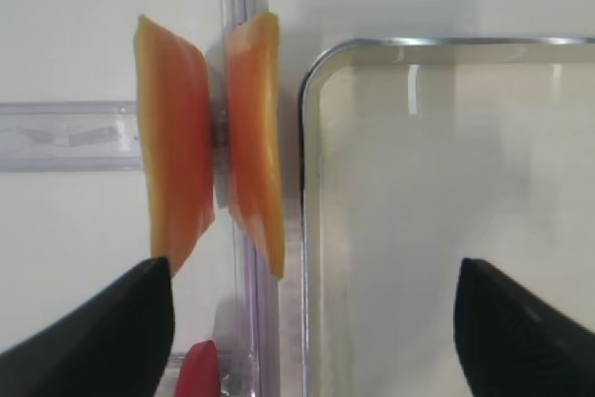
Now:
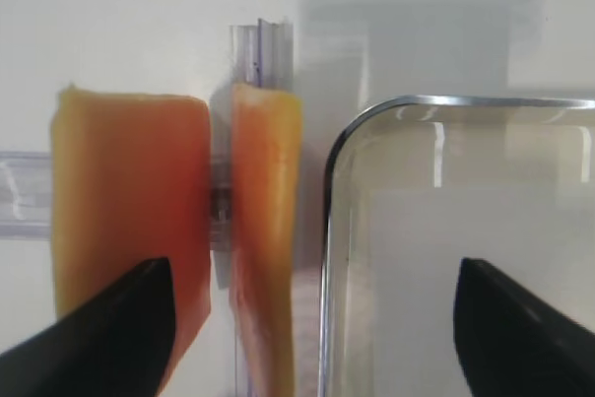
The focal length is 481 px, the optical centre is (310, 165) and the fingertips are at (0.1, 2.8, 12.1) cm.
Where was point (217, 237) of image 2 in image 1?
[217, 162]
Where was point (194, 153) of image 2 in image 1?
[200, 92]
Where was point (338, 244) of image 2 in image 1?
[312, 160]
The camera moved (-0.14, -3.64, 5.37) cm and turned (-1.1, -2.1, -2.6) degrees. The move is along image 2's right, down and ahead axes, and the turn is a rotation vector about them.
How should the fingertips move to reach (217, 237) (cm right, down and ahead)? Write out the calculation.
Same point in image 1: (217, 162)
Lens distortion: small
With the camera's turn undone = (217, 162) rotated by (1.1, 2.1, 2.6) degrees = (236, 149)
Shift in y = 149 - 237 = -88 px
Pixels from centre = 149 - 165 = -16 px
Depth = (focal length * move down - pixels from centre * move ahead) / shift = (481 * (-3.64) - (-16) * 5.37) / (-88) = (-1750.84 - (-85.92)) / (-88) = -1664.92 / (-88) = 18.9 cm
Right of the camera = (x - centre x) * depth / focal length = (217 - 310) * 18.9 / 481 = -3.7 cm
Down from the camera = (y - centre y) * depth / focal length = (237 - 165) * 18.9 / 481 = 2.8 cm
Offset = (right, down, depth) - fingertips = (-3.7, 2.8, 18.9) - (0.1, 2.8, 12.1) = (-3.8, 0.0, 6.8) cm
Between the fingers? no
